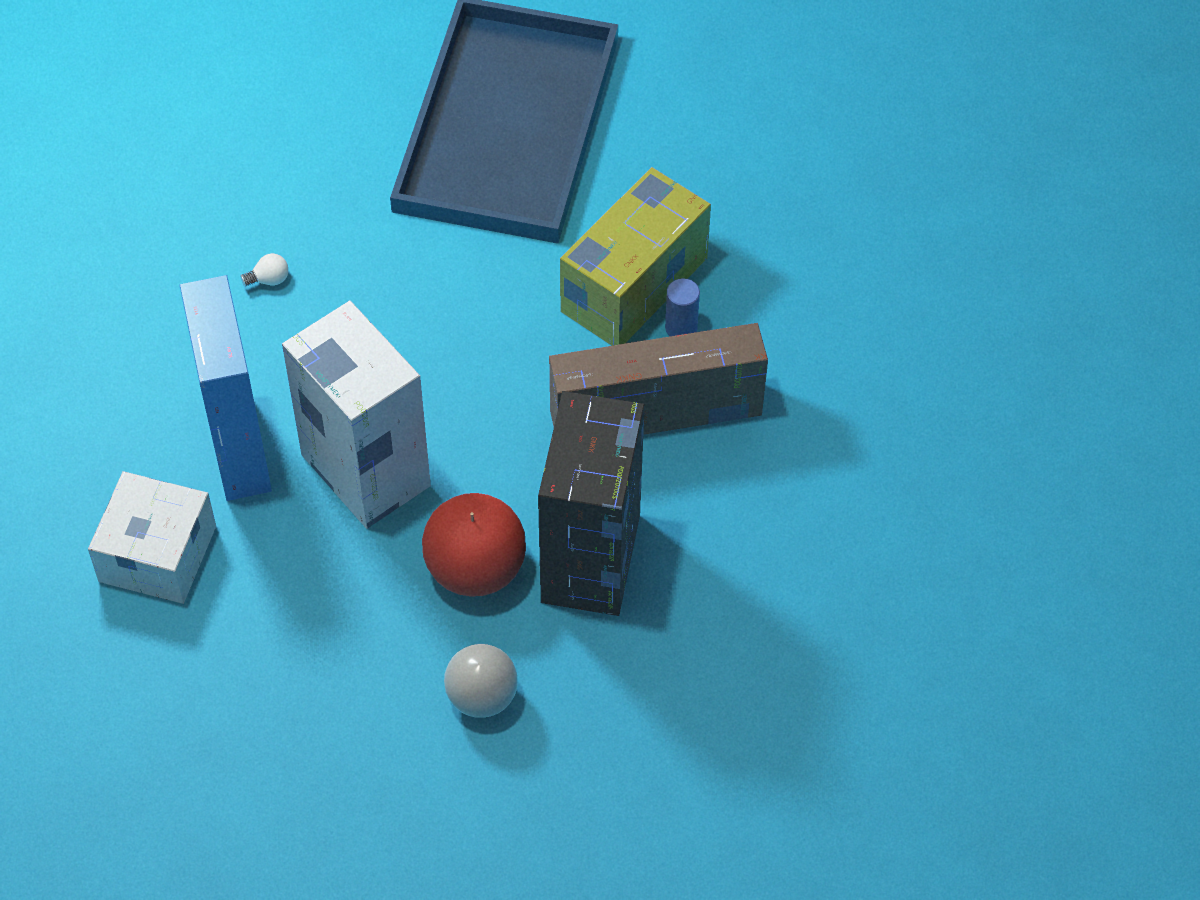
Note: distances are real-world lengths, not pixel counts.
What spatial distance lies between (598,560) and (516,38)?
607mm

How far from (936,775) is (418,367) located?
55.7cm

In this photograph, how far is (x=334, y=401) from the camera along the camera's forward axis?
1.93 meters

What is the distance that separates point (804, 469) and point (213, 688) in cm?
51.3

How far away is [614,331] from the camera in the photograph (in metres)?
2.14

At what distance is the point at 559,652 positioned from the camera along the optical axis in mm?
2004

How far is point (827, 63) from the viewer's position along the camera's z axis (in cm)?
232.7

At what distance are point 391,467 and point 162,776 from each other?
29.9 centimetres

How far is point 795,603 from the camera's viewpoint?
6.657 ft

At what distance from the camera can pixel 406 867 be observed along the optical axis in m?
1.91

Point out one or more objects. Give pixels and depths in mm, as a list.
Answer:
- cylinder (682, 307): 2120 mm
- box (358, 413): 1926 mm

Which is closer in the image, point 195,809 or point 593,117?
point 195,809

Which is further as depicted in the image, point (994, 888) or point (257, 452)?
point (257, 452)

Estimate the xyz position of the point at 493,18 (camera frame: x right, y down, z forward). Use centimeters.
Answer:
(-9.8, -39.8, 234.5)

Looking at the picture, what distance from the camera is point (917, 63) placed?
7.637 feet

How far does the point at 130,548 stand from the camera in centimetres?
198.9

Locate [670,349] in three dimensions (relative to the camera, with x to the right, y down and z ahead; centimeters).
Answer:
(5.7, -8.1, 205.6)
